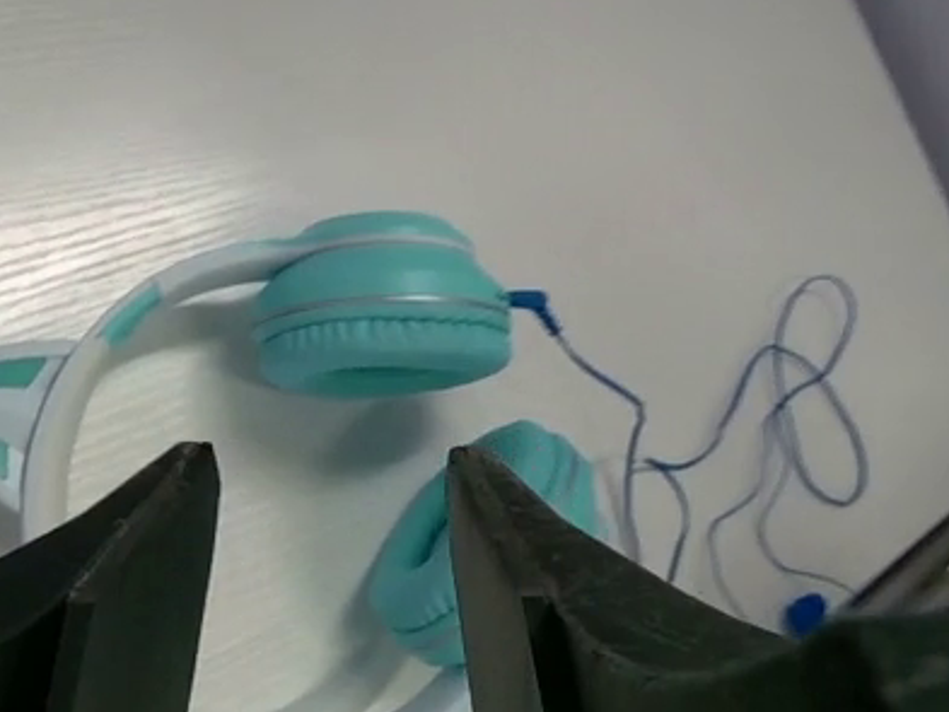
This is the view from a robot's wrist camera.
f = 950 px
<question>fingertips—the headphones near 382,310 distance?
[A] 31.7cm
[B] 14.5cm</question>
<answer>[B]</answer>
